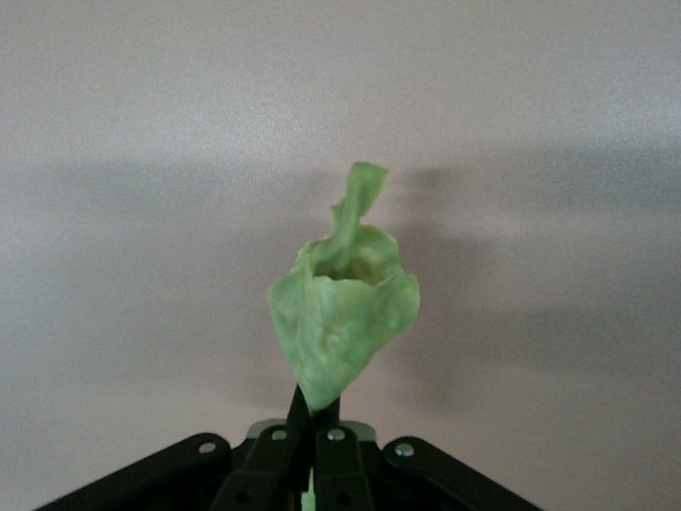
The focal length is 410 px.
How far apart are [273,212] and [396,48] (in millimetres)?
107

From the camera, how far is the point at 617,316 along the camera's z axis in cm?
21.7

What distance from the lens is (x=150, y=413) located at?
28.5 cm

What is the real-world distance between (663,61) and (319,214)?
6.99 inches

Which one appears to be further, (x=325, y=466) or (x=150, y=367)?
(x=150, y=367)

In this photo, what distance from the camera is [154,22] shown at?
222mm

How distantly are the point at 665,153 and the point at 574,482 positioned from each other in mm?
190

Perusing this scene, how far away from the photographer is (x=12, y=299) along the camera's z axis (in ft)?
0.928

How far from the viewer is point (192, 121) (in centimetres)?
23.1

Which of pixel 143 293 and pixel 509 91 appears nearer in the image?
pixel 509 91

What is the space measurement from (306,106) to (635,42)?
6.18 inches

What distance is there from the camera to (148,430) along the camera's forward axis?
28.9cm

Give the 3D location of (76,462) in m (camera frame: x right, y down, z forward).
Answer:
(-0.202, 0.153, 0.309)

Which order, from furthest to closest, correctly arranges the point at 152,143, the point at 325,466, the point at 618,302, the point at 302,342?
the point at 152,143, the point at 618,302, the point at 302,342, the point at 325,466

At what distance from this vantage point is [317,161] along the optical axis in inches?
8.84

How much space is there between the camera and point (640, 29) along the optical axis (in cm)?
18.5

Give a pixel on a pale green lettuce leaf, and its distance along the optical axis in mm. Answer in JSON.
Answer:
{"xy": [343, 319], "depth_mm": 122}

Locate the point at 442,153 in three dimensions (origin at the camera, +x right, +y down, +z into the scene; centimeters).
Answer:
(5.1, -5.5, 21.2)
